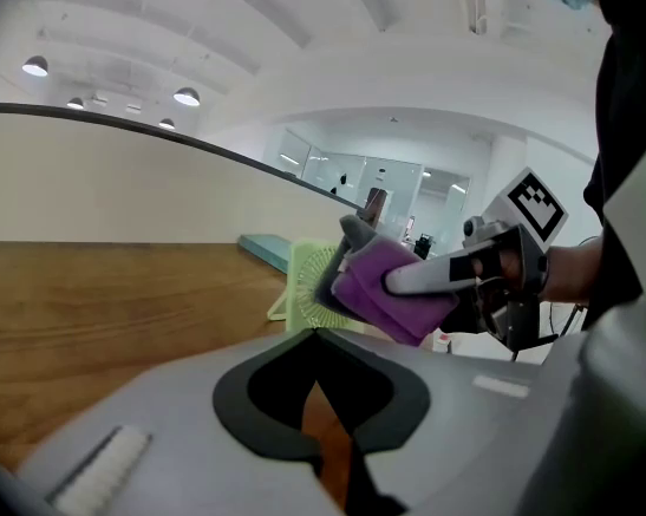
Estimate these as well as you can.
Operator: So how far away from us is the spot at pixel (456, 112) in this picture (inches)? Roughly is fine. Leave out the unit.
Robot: 43
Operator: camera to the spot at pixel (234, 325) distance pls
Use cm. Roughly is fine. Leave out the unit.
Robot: 24
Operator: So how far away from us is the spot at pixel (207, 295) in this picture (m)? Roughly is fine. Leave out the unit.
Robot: 0.27
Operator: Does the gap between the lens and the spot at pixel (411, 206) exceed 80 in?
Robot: yes
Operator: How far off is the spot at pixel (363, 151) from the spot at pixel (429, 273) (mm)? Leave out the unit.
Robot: 3979
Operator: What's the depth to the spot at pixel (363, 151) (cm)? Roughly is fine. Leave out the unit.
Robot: 333
